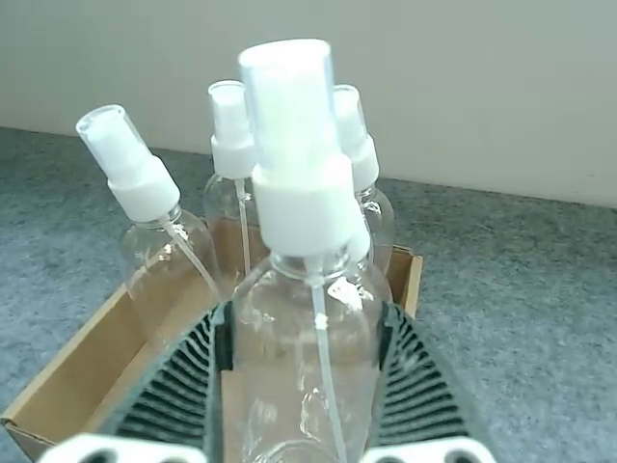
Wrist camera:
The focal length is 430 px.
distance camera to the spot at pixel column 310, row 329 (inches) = 4.2
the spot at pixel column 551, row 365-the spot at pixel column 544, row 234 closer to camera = spot at pixel column 551, row 365
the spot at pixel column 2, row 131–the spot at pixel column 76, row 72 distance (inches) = 5.5
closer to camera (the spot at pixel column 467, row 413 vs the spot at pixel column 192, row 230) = spot at pixel column 467, row 413
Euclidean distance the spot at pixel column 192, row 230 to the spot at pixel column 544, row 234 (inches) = 10.7
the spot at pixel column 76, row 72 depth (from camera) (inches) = 17.8
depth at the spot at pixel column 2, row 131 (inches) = 20.0
